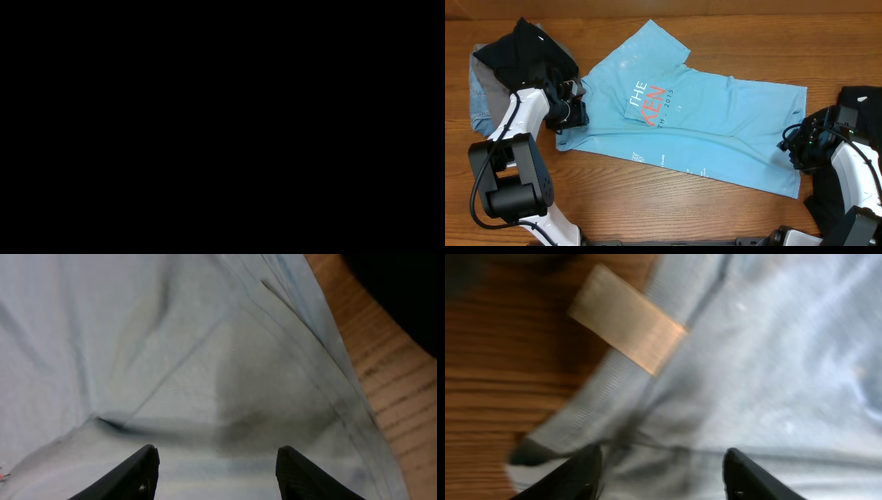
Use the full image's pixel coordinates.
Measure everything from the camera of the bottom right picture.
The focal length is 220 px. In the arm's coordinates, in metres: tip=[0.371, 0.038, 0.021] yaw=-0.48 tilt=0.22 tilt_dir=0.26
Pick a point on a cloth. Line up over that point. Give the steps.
Cloth: pixel (773, 356)
Spot straight below the gripper: (653, 421)
Error right in the image ≈ 0.067 m
Error up in the image ≈ 0.036 m
Image right, in the arm's axes = (cos(yaw), sin(yaw)) = (cos(-0.48), sin(-0.48)) = (0.887, -0.462)
Image up, in the arm's axes = (-sin(yaw), cos(yaw)) = (0.462, 0.887)
Move = error right × image right + error up × image up = 0.067 × (0.887, -0.462) + 0.036 × (0.462, 0.887) = (0.076, 0.001) m
New position = tip + move = (0.371, 0.038) + (0.076, 0.001) = (0.447, 0.039) m
Distance to move = √(0.076² + 0.001²) = 0.076 m
Lined up to begin with (within 0.02 m)? 0.076 ≥ 0.02, so no
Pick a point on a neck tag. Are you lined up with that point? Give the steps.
Neck tag: pixel (628, 319)
Spot straight below the gripper: (653, 421)
Error right in the image ≈ -0.012 m
Error up in the image ≈ 0.056 m
Image right, in the arm's axes = (cos(yaw), sin(yaw)) = (cos(-0.48), sin(-0.48)) = (0.887, -0.462)
Image up, in the arm's axes = (-sin(yaw), cos(yaw)) = (0.462, 0.887)
Move = error right × image right + error up × image up = -0.012 × (0.887, -0.462) + 0.056 × (0.462, 0.887) = (0.015, 0.055) m
New position = tip + move = (0.371, 0.038) + (0.015, 0.055) = (0.386, 0.093) m
Distance to move = √(0.015² + 0.055²) = 0.057 m
Lined up (within 0.02 m)? 0.057 ≥ 0.02, so no
